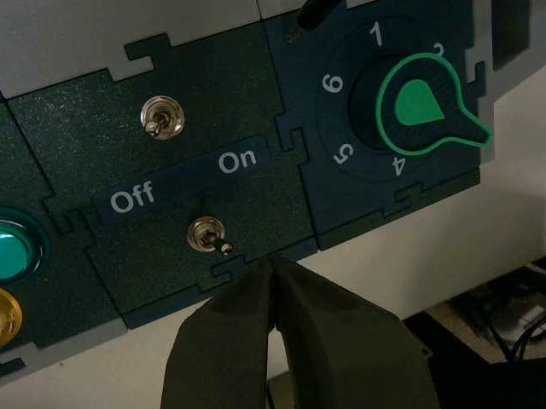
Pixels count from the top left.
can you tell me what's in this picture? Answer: it shows a dark panel with two metal toggle switches, a numbered rotary knob and part of some round buttons, with a dark gripper at the bottom edge.
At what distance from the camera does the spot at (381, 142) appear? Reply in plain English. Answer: The camera is 16.1 centimeters from the spot at (381, 142).
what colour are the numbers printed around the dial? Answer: the numbers are white.
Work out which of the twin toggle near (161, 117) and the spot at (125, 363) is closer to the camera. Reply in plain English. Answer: The nearer one is the twin toggle near (161, 117).
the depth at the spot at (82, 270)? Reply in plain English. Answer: The spot at (82, 270) sits about 15.1 centimeters away.
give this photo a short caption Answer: control panel with switches and a dial
